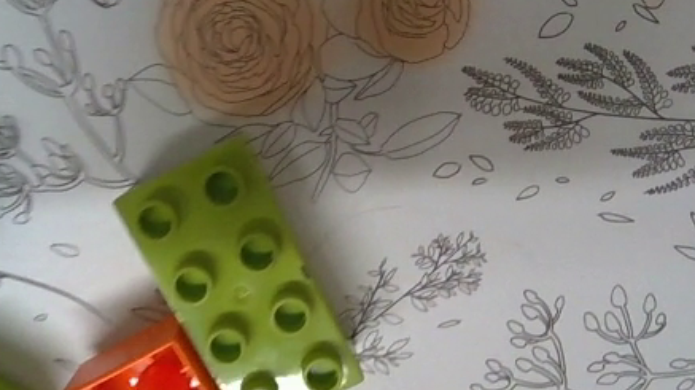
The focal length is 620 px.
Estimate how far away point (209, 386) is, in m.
0.141
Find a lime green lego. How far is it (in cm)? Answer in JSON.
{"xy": [209, 228], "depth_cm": 13.6}
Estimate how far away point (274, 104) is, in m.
0.149
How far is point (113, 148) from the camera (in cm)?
15.1
